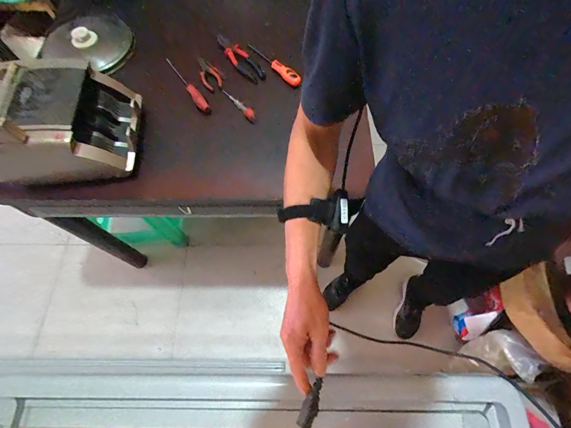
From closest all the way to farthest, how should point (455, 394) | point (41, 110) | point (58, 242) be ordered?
point (455, 394) < point (41, 110) < point (58, 242)

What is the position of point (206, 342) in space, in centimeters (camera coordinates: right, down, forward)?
(-32.5, 53.0, 123.9)

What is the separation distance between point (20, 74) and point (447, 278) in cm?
142.0

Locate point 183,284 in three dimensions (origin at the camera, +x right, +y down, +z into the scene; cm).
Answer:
(-46.8, 32.0, 137.1)

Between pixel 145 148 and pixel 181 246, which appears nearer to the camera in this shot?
pixel 145 148

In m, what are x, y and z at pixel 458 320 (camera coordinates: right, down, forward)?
(0.709, 0.437, 1.228)

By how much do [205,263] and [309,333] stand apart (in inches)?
43.18

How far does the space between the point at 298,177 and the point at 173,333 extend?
1.088 metres

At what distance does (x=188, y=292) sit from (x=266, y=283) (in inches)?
13.99

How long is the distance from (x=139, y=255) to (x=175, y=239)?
0.159m

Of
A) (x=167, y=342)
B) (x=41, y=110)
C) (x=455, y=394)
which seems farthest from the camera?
(x=167, y=342)

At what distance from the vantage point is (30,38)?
5.065 ft

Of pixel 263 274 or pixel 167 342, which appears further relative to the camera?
pixel 263 274

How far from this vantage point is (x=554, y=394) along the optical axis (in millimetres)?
1108

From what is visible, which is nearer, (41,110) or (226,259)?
(41,110)

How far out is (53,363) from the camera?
1.078m

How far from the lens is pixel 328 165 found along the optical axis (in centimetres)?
46.5

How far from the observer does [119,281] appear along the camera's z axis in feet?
4.225

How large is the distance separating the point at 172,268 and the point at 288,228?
1070 millimetres

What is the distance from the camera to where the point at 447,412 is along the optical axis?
504 mm

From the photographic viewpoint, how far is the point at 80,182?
26.82 inches

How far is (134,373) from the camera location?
112.7cm

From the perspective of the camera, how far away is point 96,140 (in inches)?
26.58
